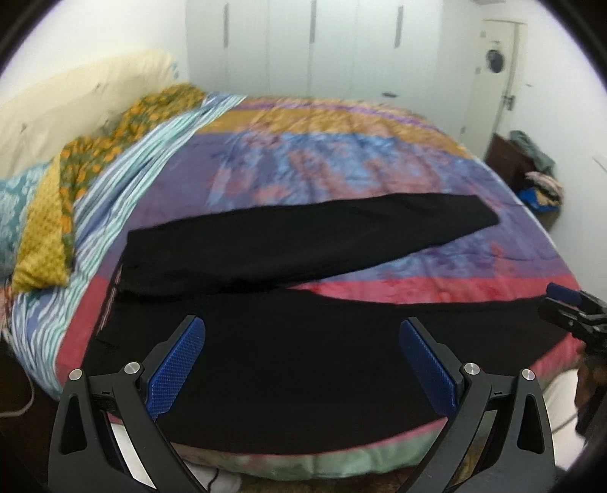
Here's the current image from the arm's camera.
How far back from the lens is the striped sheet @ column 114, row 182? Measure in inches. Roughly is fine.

Looks like 19 in.

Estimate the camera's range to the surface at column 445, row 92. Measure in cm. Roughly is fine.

Its depth is about 193 cm.

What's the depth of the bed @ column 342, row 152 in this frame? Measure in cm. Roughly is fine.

Approximately 69 cm.

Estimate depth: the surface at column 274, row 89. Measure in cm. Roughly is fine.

184 cm from the camera.

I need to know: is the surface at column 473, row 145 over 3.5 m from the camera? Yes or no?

no

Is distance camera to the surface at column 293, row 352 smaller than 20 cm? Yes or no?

no

